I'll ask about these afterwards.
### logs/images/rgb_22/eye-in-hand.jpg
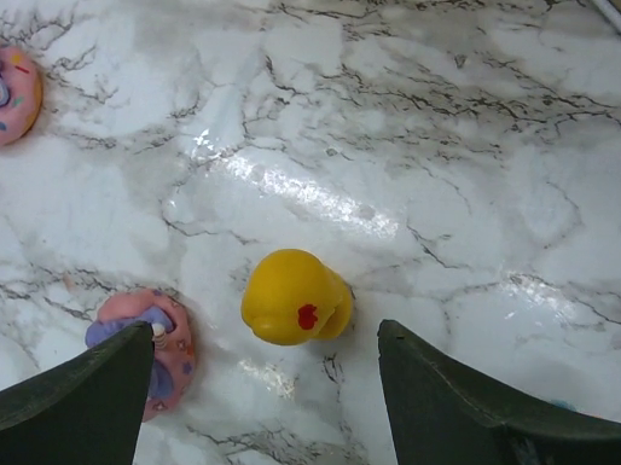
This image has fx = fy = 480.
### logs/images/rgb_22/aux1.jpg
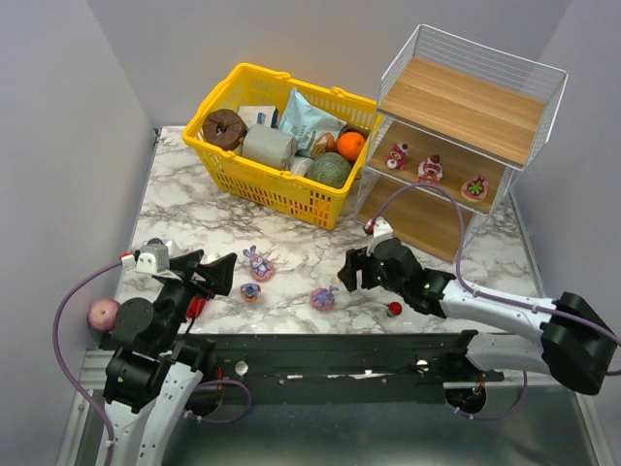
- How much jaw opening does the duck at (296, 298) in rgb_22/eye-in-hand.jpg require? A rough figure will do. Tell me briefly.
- Width-wise, the duck at (296, 298) in rgb_22/eye-in-hand.jpg comes in at 0.04 metres.
